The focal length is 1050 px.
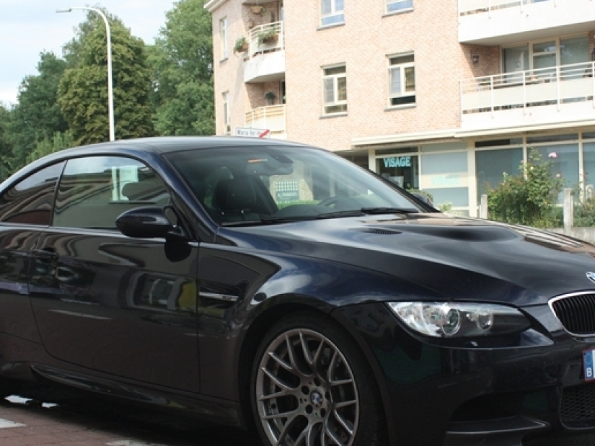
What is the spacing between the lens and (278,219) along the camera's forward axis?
5.11 metres

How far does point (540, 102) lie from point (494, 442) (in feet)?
90.7

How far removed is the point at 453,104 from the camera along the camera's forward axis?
1307 inches

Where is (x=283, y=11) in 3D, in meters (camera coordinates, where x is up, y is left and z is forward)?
(7.85, 0.51, 38.94)

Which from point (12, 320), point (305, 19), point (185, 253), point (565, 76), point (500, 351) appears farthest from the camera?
point (305, 19)

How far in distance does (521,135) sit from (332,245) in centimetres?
2816

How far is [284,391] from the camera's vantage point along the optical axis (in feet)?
14.8

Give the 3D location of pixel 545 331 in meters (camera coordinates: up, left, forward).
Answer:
(-0.43, -0.97, 4.12)

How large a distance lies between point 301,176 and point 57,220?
4.76ft

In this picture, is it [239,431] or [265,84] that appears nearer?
[239,431]

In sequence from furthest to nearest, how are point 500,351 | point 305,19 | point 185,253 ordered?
point 305,19, point 185,253, point 500,351

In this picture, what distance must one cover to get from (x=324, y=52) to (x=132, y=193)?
106ft

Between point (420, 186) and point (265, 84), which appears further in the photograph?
point (265, 84)

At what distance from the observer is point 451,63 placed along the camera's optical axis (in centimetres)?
3310

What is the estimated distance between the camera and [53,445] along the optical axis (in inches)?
210

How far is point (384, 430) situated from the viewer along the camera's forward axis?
4235 millimetres

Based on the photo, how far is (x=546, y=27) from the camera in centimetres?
3032

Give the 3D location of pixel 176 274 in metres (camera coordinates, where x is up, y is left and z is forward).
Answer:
(-0.25, 0.58, 5.00)

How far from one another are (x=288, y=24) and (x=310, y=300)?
35046 mm

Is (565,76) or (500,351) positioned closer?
(500,351)

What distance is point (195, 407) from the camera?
4937 millimetres

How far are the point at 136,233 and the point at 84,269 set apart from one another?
62cm

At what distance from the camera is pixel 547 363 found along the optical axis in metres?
4.09
